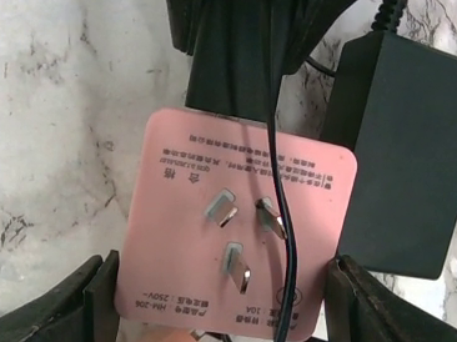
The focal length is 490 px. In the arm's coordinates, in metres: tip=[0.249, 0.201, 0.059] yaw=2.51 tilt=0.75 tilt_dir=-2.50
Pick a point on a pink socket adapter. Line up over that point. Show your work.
Pink socket adapter: at (202, 255)
Where the gripper would land: (228, 269)
Error right in the picture ≈ -0.010 m
Error up in the picture ≈ 0.008 m
Picture right, in the arm's axes = (cos(yaw), sin(yaw)) = (cos(2.51), sin(2.51)) = (-0.807, 0.590)
Picture up, in the arm's axes = (-sin(yaw), cos(yaw)) = (-0.590, -0.807)
Move = error right × picture right + error up × picture up = -0.010 × (-0.807, 0.590) + 0.008 × (-0.590, -0.807) = (0.003, -0.012) m
New position = tip + move = (0.249, 0.201) + (0.003, -0.012) = (0.252, 0.189) m
Length of the move = √(0.003² + (-0.012)²) = 0.012 m
Lined up before the move (within 0.02 m)? 0.012 < 0.02, so yes
